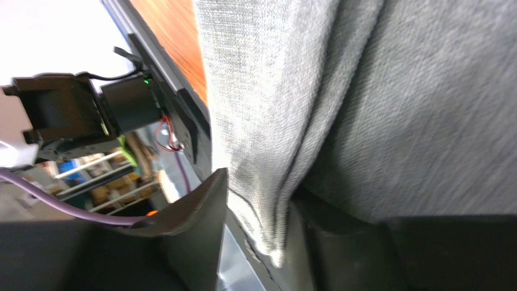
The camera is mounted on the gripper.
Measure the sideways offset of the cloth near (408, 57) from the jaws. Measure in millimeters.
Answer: Something like 41mm to the right.
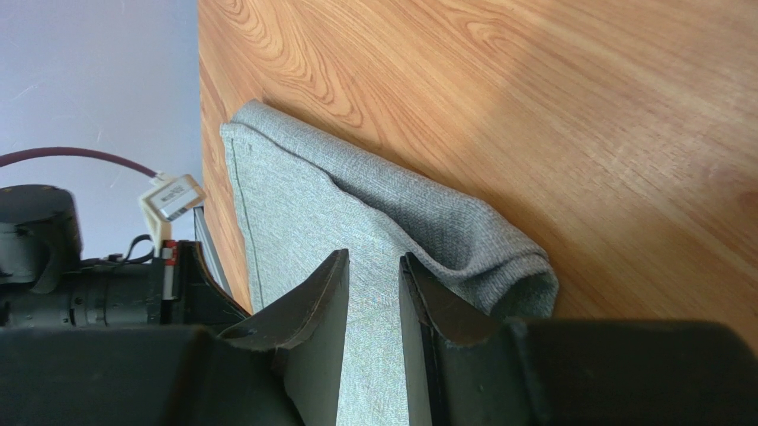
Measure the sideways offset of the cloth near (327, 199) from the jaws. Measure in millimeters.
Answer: Something like 23mm to the left.
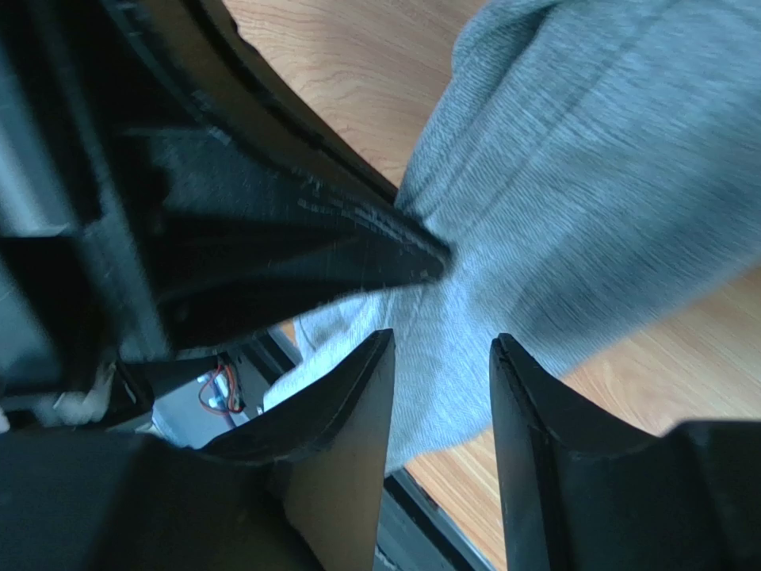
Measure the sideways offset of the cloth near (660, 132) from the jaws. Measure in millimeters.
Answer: Something like 53mm to the right.
